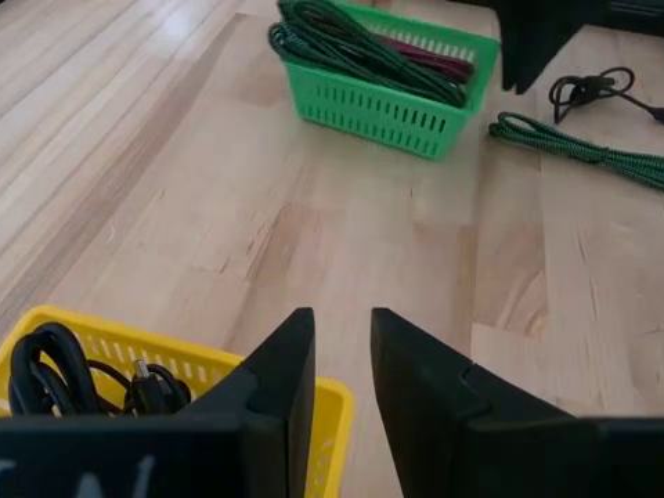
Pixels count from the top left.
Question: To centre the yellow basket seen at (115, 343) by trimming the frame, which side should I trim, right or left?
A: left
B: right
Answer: B

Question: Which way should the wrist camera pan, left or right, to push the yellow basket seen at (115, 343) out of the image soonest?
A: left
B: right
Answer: B

